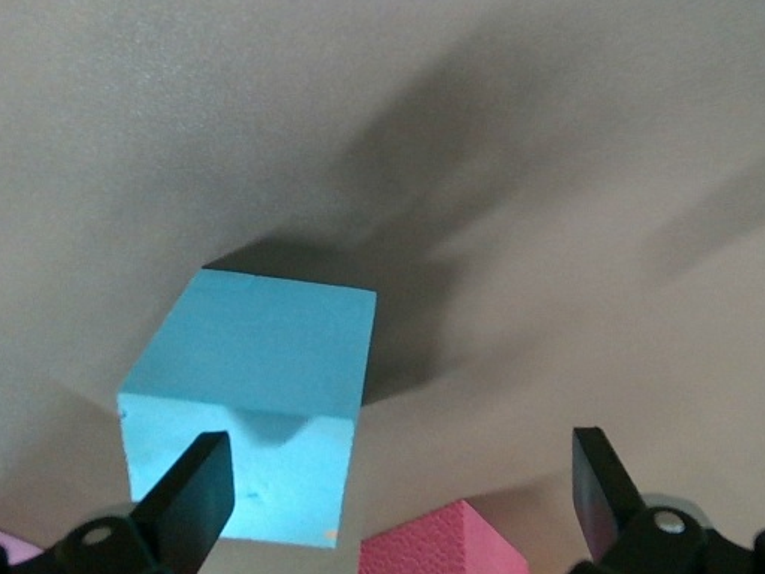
Tracing a straight line with your finger from the crimson red block near column 441, row 546 toward the light blue block near column 254, row 405, do you move right or left?
Left
Supposing the image were spun a quarter turn four times, would the crimson red block near column 441, row 546 lie to the right or left of the light blue block near column 254, row 405?
Right
